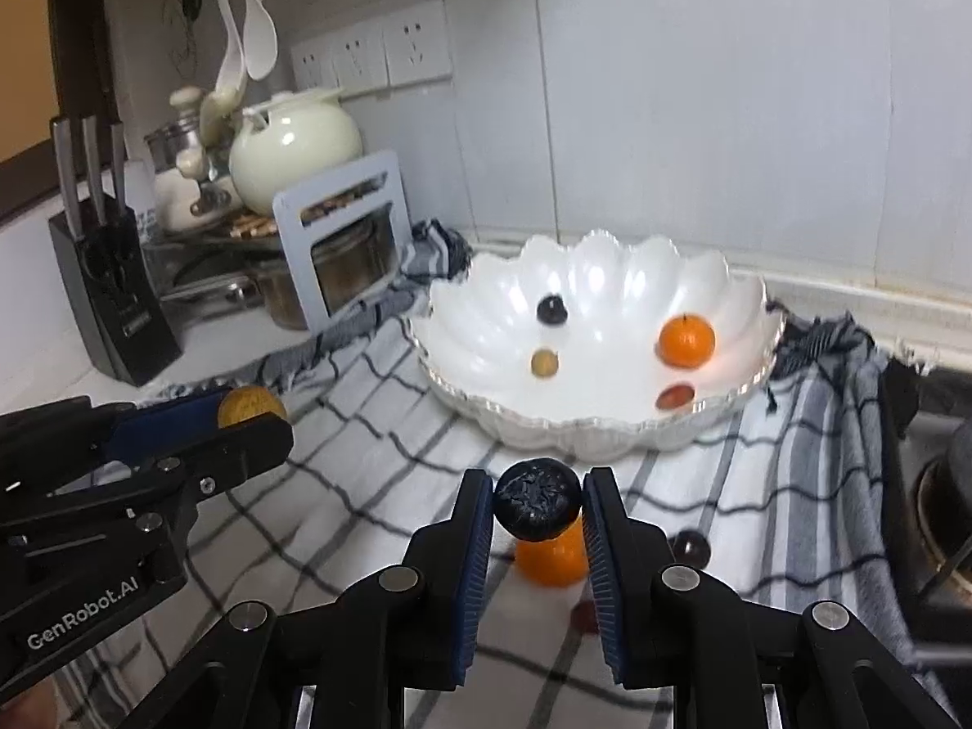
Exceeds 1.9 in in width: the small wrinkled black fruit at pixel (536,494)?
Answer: No.
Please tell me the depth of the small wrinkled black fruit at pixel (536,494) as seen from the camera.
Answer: Approximately 4.5 in.
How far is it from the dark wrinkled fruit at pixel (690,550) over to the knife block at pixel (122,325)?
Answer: 24.1 in
